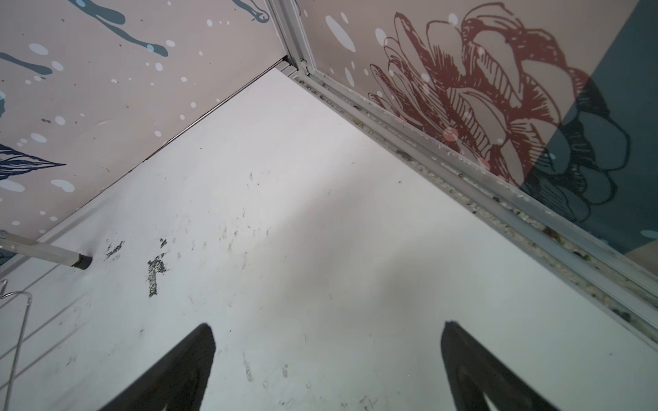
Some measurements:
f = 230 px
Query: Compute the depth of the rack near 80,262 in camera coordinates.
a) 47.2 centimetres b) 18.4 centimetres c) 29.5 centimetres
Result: c
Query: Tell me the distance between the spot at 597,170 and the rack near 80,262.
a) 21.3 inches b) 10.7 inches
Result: a
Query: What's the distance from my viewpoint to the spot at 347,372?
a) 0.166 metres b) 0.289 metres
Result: a
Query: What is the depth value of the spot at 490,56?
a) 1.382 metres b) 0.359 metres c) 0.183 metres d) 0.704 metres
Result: c
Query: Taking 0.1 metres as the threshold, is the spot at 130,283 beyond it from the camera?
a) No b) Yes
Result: b
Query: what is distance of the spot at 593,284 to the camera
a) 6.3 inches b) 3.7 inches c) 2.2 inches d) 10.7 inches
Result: a
